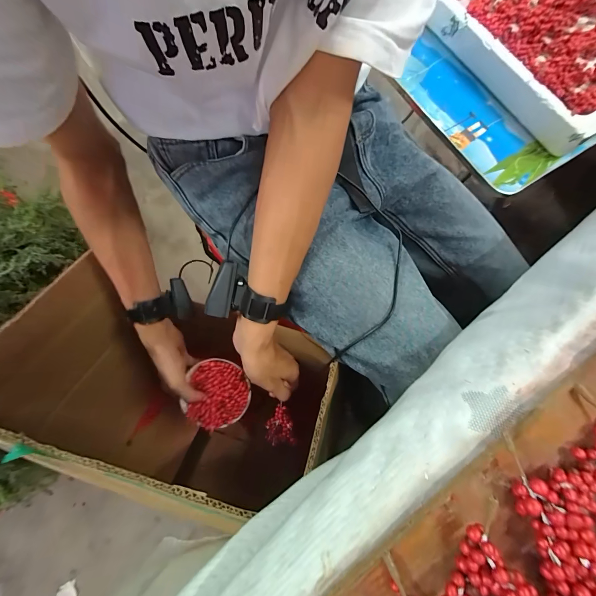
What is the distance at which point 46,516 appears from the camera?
32.88 inches

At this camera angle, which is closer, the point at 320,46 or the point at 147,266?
the point at 320,46

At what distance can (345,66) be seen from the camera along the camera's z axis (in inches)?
9.40

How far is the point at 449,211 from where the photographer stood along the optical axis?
1.422 feet

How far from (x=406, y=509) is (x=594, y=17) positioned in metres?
0.832

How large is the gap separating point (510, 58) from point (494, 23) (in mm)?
87

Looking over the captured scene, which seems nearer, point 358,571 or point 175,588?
point 358,571

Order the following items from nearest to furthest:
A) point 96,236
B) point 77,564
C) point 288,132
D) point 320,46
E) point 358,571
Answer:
point 358,571
point 320,46
point 288,132
point 96,236
point 77,564

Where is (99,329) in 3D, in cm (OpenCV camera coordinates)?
(-32.9, 5.2, 46.9)

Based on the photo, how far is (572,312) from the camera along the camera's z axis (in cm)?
21.5

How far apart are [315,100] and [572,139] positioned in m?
0.457

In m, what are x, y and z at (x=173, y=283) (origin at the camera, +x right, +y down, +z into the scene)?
(-0.199, -0.024, 0.453)

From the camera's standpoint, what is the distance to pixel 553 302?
9.49 inches

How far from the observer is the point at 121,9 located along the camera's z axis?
0.170m

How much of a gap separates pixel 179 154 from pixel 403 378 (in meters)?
0.374

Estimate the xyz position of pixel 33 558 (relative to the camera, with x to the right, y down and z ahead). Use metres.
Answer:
(-0.750, 0.739, 0.804)

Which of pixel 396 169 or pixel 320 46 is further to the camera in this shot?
pixel 396 169

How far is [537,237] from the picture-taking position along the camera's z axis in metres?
0.954

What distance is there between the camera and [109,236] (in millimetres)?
381

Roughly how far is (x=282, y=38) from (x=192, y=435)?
0.680 m

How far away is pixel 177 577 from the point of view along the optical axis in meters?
0.421

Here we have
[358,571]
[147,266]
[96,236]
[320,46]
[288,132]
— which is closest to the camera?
[358,571]

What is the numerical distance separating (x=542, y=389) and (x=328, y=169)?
0.254 metres
